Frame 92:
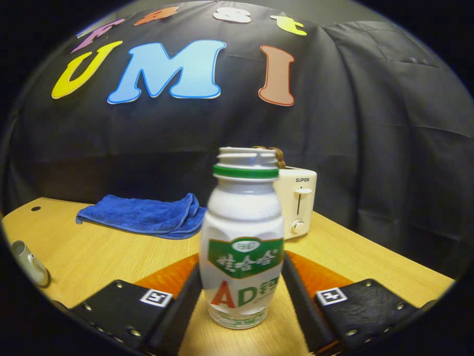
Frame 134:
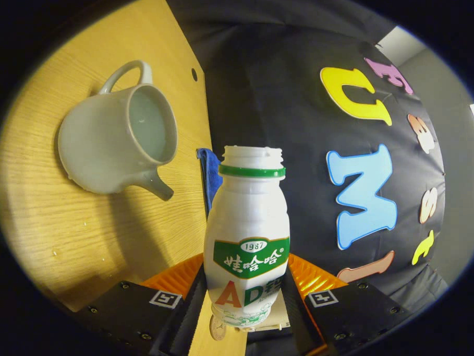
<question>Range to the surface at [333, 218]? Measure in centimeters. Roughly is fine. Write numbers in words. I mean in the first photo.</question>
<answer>sixty centimetres</answer>
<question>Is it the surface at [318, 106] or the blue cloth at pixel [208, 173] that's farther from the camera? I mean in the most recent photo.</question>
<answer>the surface at [318, 106]</answer>
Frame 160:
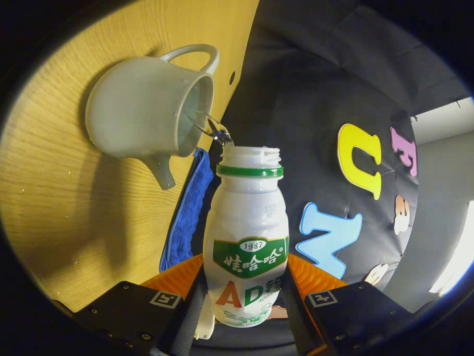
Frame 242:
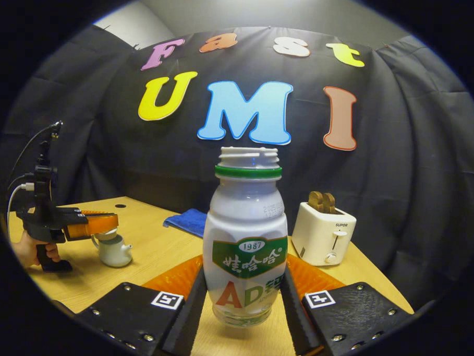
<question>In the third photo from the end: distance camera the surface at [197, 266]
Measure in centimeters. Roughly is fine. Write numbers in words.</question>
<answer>eleven centimetres</answer>
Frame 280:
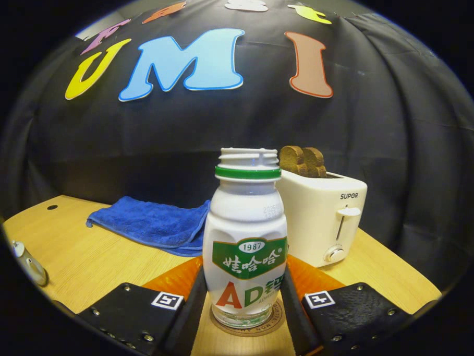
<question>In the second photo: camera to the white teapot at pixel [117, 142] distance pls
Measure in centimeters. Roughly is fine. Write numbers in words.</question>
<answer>seven centimetres</answer>
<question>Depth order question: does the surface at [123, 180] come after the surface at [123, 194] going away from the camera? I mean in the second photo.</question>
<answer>no</answer>
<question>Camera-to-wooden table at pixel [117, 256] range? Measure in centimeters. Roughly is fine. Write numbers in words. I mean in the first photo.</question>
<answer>twenty centimetres</answer>
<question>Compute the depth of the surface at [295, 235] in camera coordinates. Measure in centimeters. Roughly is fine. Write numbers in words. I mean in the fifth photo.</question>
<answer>twenty-one centimetres</answer>
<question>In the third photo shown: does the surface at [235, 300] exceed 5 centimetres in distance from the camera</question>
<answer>yes</answer>
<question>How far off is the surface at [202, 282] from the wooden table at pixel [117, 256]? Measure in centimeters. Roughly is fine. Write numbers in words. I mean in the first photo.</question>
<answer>twenty-two centimetres</answer>
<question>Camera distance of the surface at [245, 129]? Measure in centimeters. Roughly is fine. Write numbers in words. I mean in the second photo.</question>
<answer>fifty-three centimetres</answer>
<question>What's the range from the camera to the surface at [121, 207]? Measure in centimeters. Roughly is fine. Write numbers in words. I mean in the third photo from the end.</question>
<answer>fifteen centimetres</answer>
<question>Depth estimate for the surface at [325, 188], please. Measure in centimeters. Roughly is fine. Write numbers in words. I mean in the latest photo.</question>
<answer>eighteen centimetres</answer>
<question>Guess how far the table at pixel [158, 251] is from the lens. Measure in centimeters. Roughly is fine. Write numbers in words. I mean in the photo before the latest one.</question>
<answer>thirty-seven centimetres</answer>
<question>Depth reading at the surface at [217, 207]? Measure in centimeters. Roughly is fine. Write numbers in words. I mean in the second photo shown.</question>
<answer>nine centimetres</answer>
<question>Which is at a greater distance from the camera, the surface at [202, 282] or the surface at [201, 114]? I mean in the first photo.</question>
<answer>the surface at [201, 114]</answer>
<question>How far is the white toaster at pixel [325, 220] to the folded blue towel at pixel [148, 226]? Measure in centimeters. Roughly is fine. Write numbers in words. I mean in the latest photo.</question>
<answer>thirty-three centimetres</answer>
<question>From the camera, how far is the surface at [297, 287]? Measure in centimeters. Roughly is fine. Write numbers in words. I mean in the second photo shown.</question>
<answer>seven centimetres</answer>
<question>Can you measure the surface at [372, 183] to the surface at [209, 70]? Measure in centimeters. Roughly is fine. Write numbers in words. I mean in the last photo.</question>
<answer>sixty-one centimetres</answer>
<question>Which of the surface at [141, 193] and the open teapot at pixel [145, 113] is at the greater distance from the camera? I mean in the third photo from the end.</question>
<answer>the surface at [141, 193]</answer>
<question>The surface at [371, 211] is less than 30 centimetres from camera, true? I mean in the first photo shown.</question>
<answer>no</answer>
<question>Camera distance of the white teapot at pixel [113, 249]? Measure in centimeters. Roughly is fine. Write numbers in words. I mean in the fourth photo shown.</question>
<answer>twenty-three centimetres</answer>
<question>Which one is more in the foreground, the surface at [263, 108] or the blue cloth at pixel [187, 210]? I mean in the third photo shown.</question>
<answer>the blue cloth at pixel [187, 210]</answer>
